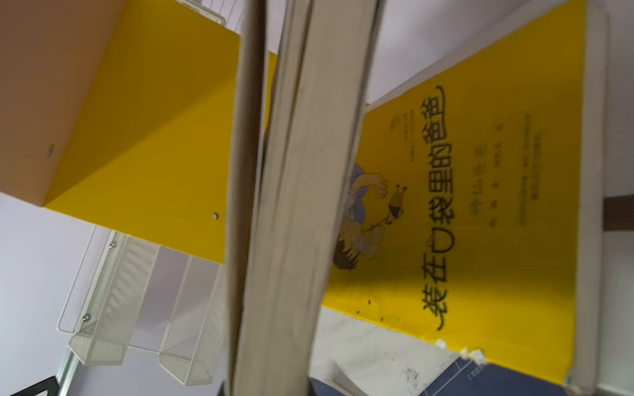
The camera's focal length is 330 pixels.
Can you tell me which is farther away, pixel (x=413, y=197) or the yellow book at (x=484, y=200)? Answer in a sentence.
=> Checking pixel (x=413, y=197) against the yellow book at (x=484, y=200), the farther from the camera turns out to be pixel (x=413, y=197).
What's the extra depth of pixel (x=85, y=270) beyond pixel (x=610, y=134)? Answer in a sentence.
=> Pixel (x=85, y=270) is farther from the camera than pixel (x=610, y=134) by 17.6 inches.
What's the range from the camera to pixel (x=633, y=83)? Answer in a sentence.
=> Looking through the camera, pixel (x=633, y=83) is about 5.7 inches away.
Estimate the distance from the camera to pixel (x=501, y=169). Answer in a sentence.
=> The camera depth at pixel (x=501, y=169) is 6.4 inches.
Work out which of pixel (x=93, y=62) and pixel (x=508, y=233) is closer to the camera. Answer in a sentence.
=> In this photo, of pixel (x=93, y=62) and pixel (x=508, y=233), the one closer to the camera is pixel (x=508, y=233).
I want to know how far pixel (x=508, y=233) is from the yellow book at (x=484, y=200). Answer in a sentence.
=> The actual distance between pixel (x=508, y=233) and the yellow book at (x=484, y=200) is close to 0.8 inches.
Give the 3D distance separating pixel (x=93, y=62) and pixel (x=413, y=197). Answer in a sentence.
=> distance from pixel (x=93, y=62) to pixel (x=413, y=197) is roughly 9.7 inches
